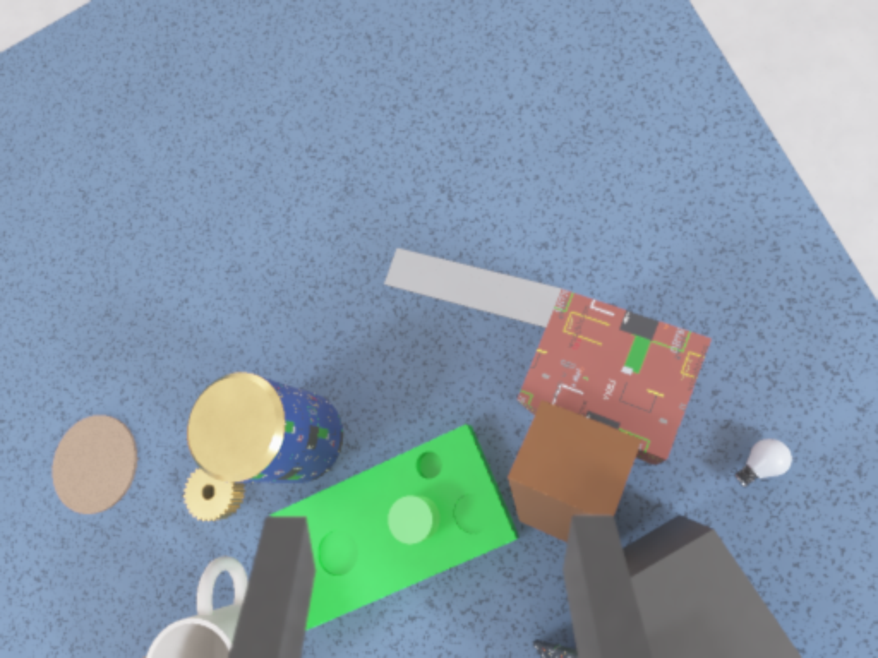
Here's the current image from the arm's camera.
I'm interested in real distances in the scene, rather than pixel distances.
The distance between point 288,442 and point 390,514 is 9.1 cm.
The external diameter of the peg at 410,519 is 3.3 cm.
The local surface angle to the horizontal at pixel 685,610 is 0°.
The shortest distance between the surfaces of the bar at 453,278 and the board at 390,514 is 9.0 cm.
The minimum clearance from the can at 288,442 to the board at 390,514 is 1.3 cm.
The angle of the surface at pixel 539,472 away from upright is 77°.
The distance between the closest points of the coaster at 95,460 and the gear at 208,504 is 6.5 cm.
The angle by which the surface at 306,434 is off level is 90°.
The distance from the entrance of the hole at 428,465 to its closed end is 1.2 cm.
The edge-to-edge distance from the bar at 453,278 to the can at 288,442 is 10.7 cm.
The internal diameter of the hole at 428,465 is 2.1 cm.
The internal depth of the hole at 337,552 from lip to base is 0.4 cm.
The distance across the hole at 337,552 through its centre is 3.3 cm.
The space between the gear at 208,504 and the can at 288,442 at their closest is 2.6 cm.
